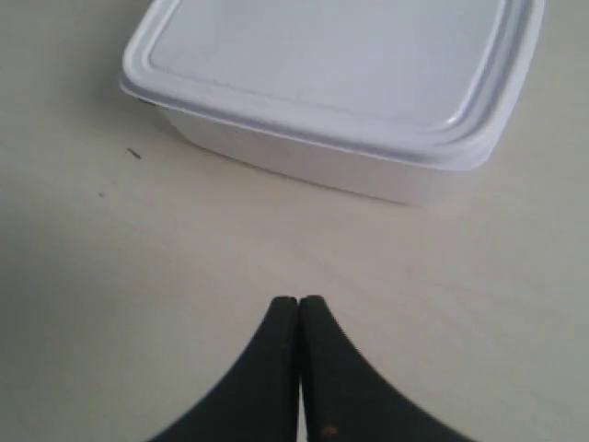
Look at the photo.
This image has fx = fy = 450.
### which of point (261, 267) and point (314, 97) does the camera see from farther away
Point (261, 267).

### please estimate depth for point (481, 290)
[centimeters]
20.5cm.

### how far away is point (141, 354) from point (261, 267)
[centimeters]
7.5cm.

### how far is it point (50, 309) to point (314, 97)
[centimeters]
19.0cm.

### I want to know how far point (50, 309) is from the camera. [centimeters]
25.7cm.

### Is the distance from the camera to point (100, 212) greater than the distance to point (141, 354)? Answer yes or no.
Yes.

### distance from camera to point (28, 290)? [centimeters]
26.6cm.

